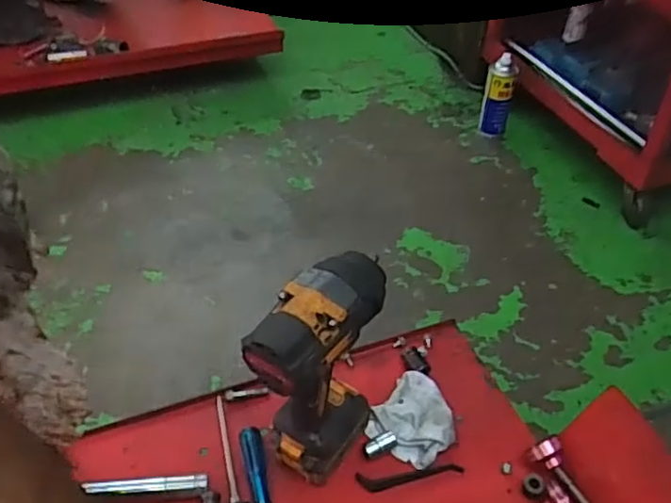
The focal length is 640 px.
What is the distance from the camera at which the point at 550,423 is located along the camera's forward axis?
0.95 metres

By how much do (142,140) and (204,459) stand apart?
945 mm

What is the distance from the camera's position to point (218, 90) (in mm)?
1648

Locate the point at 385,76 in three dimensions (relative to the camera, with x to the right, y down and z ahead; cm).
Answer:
(13.7, -47.5, 172.3)

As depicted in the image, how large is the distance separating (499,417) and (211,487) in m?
0.36

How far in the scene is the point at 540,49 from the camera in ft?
5.00

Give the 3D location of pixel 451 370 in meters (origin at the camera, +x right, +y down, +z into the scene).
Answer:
(0.159, 0.163, 0.864)

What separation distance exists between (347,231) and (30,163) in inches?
28.26

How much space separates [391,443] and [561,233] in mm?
725

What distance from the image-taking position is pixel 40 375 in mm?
280

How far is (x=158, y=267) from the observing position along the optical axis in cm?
119.6

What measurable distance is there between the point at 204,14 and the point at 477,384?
4.499 ft

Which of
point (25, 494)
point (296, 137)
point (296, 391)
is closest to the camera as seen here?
point (25, 494)

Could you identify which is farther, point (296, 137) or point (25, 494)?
point (296, 137)

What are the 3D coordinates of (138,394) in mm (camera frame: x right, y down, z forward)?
(-311, 225, 1009)

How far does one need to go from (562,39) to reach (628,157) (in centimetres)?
45.0

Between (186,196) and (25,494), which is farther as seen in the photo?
(186,196)

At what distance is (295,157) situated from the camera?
1442 millimetres

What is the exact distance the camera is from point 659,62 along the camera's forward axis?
1275mm

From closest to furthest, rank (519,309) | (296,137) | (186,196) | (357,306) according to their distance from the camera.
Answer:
(357,306)
(519,309)
(186,196)
(296,137)

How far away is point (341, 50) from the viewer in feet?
5.93

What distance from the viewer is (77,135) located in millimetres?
1491

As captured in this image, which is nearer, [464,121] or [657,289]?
[657,289]
